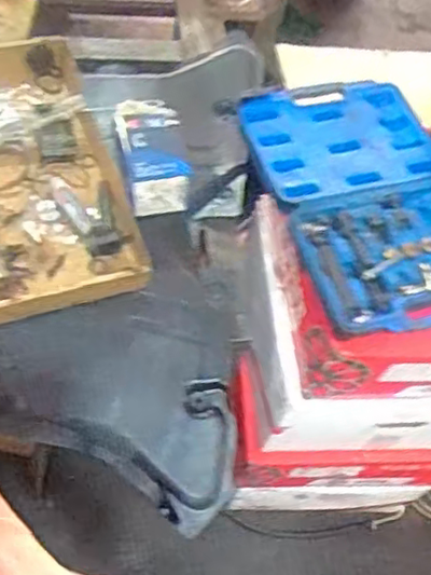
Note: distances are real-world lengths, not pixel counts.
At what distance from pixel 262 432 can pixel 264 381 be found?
132 millimetres

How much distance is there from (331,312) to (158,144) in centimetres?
46.1

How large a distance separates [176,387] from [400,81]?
2.543ft

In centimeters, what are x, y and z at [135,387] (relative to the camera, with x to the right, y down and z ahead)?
(-13.1, 16.4, 113.6)

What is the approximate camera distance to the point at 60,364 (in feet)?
3.71

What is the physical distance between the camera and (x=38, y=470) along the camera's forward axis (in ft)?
4.98

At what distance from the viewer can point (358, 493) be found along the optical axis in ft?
5.10

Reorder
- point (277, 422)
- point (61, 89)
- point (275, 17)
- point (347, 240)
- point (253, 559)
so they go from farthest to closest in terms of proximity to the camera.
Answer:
point (275, 17), point (253, 559), point (61, 89), point (277, 422), point (347, 240)

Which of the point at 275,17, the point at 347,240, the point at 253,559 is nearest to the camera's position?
the point at 347,240

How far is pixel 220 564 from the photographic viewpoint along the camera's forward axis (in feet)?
5.10

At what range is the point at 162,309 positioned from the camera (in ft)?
3.91

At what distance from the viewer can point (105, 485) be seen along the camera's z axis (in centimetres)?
155.5

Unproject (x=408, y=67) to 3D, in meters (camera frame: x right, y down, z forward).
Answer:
(0.370, -0.417, 1.456)

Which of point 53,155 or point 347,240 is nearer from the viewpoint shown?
point 347,240

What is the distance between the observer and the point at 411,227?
1.11 meters

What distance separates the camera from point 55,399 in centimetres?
110.5

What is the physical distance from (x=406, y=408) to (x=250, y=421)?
0.880 ft

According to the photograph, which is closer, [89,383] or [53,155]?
[89,383]

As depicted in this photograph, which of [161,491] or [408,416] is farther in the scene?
[408,416]

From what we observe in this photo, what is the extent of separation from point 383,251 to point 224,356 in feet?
0.99

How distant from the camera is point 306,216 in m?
1.09

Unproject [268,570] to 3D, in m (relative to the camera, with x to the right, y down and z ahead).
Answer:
(0.124, 0.650, 1.576)

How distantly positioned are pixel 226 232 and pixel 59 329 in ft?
1.15
